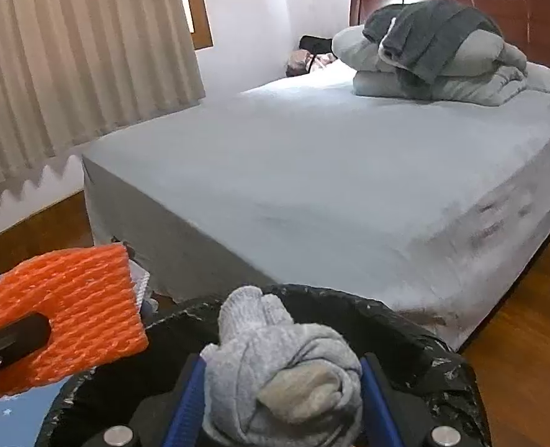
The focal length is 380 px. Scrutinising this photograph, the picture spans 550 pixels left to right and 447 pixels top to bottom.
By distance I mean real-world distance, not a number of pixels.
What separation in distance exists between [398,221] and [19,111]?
213.4 cm

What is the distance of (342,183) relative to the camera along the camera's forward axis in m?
0.701

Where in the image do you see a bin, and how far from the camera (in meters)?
(443, 356), 0.239 meters

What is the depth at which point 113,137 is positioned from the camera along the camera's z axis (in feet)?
5.301

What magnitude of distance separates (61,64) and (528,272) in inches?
96.97

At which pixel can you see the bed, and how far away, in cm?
(344, 176), 73.4 cm

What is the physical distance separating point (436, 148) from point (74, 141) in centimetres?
201.5

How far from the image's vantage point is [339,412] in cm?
9.9

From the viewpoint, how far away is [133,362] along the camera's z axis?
33.0cm

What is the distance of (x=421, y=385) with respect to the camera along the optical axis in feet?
0.762

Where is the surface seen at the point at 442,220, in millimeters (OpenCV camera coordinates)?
(271, -11, 575)

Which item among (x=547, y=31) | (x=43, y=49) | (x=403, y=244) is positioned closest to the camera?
(x=403, y=244)

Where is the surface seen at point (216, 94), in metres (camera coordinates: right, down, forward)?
(-0.414, -0.931, 2.611)

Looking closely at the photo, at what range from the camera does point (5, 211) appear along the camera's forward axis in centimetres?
190.5

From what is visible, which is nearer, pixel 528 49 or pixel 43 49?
pixel 528 49

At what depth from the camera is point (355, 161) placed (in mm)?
802

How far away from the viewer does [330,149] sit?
2.986ft

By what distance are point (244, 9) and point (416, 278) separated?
266.8cm

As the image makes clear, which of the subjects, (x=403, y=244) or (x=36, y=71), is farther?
(x=36, y=71)
